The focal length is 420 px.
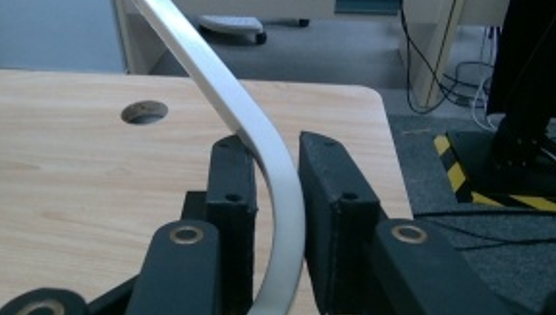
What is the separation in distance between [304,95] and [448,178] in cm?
103.6

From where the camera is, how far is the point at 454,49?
2122mm

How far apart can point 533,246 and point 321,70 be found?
1.023 m

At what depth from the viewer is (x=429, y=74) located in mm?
1540

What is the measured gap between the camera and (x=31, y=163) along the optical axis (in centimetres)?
35.6

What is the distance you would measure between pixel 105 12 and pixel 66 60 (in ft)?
0.984

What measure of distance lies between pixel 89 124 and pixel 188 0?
118.1cm

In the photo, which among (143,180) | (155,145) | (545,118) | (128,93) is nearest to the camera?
(143,180)

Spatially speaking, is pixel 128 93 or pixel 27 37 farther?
pixel 27 37

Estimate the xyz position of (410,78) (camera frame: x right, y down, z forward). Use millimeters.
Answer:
(497, -302, 1631)

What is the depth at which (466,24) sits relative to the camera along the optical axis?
1.409 metres

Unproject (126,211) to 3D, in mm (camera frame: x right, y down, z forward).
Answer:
(-116, 42, 314)

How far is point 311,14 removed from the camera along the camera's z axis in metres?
1.445

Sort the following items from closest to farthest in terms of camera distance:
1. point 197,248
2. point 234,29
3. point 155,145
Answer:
point 197,248 → point 155,145 → point 234,29

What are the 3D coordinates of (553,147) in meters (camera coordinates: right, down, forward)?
(0.856, -0.032, 1.391)

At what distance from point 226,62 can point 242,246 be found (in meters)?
1.872

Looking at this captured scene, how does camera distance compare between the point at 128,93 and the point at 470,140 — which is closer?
the point at 128,93

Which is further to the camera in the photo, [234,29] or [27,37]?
[234,29]

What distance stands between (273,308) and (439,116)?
5.428 feet

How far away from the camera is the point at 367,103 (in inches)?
17.94

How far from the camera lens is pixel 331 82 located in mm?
1747

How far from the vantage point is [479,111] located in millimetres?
1652

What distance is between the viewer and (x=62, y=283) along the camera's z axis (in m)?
0.261
